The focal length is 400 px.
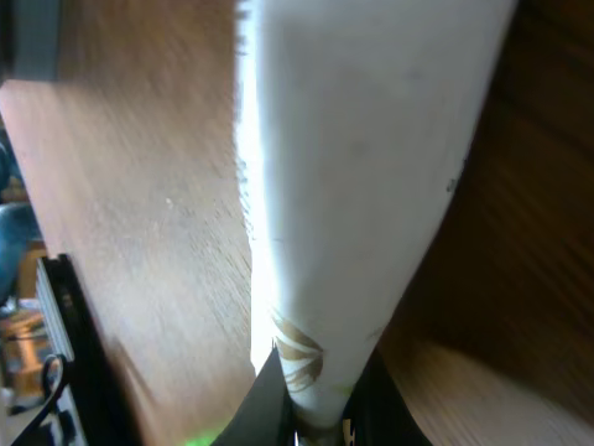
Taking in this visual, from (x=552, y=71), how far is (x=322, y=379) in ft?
0.233

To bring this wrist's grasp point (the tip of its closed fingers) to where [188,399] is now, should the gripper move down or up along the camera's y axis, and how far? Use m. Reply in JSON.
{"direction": "down", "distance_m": 0.057}

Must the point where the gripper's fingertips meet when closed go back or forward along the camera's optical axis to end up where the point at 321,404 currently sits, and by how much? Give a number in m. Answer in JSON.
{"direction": "back", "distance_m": 0.023}

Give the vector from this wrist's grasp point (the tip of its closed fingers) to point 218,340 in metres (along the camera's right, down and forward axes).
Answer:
(-0.039, 0.017, 0.084)

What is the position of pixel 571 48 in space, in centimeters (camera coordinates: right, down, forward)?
(4.9, -3.1, 6.8)

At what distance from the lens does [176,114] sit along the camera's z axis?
18.0cm

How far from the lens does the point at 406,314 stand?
0.103m

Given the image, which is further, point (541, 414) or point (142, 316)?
point (142, 316)

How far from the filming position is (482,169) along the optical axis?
83 millimetres

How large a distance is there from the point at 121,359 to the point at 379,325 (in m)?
0.264

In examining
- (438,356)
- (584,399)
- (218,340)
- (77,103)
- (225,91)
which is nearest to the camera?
(584,399)

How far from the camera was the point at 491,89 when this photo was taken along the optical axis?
7.9 centimetres

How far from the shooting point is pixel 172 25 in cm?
17.3

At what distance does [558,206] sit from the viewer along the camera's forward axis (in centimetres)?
7.3

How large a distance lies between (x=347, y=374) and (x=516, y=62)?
0.068 metres

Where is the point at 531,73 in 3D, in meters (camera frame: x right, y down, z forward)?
(0.045, -0.028, 0.073)

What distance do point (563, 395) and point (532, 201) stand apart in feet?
0.129

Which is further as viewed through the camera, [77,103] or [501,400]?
[77,103]

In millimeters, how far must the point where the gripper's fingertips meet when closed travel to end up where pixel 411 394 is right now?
29

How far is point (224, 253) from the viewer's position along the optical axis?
0.541 feet

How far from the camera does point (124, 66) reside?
216 millimetres

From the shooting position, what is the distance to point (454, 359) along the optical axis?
94 mm

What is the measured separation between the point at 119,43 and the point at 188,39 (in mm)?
76

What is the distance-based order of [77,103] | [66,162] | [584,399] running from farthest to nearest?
1. [66,162]
2. [77,103]
3. [584,399]

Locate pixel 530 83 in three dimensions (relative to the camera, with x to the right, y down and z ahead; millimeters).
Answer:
(45, -27, 74)

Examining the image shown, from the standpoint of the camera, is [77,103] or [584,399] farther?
[77,103]
